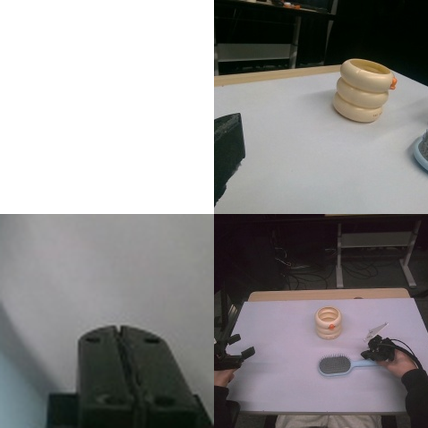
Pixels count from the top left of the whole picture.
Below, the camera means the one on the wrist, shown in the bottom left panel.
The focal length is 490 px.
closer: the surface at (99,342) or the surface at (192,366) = surface at (99,342)
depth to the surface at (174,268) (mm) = 135
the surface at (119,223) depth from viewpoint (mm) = 138
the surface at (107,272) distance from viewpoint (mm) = 133
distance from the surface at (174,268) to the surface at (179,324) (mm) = 16
